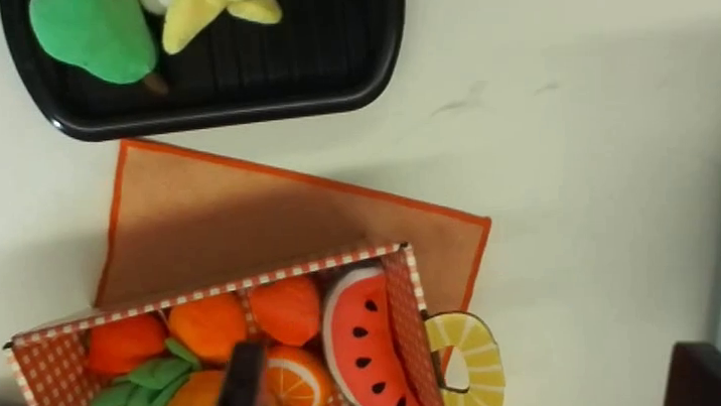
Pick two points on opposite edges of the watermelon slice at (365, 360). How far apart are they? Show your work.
Physical size ≈ 4.6 cm
Edges: (330, 371), (394, 352)
Size in pixels = sqrt((394 - 330)^2 + (371 - 352)^2) = 67 px
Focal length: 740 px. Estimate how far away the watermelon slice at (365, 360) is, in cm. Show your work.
Distance = focal length * physical size / size in pixels = 740 * 4.6 / 67 = 50.8 cm
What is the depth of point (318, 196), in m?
0.55
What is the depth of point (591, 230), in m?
0.56
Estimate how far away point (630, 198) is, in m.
0.55
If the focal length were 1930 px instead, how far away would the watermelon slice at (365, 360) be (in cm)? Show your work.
Distance = focal length * physical size / size in pixels = 1930 * 4.6 / 67 = 132.5 cm
